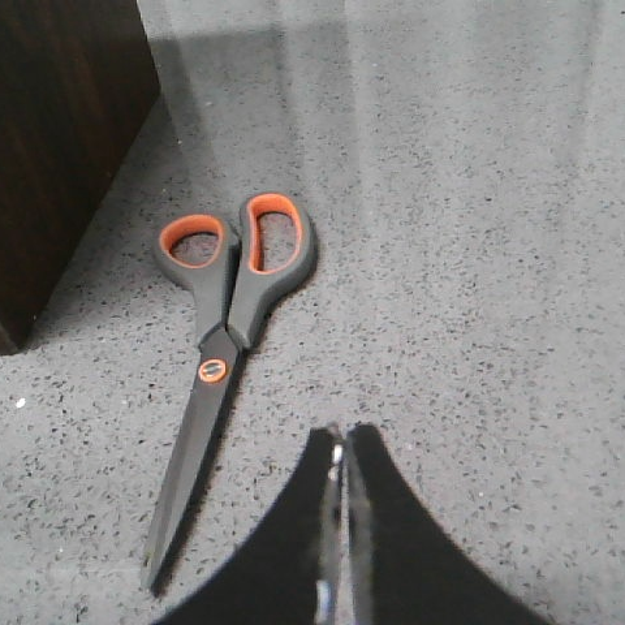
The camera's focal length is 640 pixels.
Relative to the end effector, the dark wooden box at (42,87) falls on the left.
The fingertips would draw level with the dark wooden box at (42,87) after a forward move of 0.21 m.
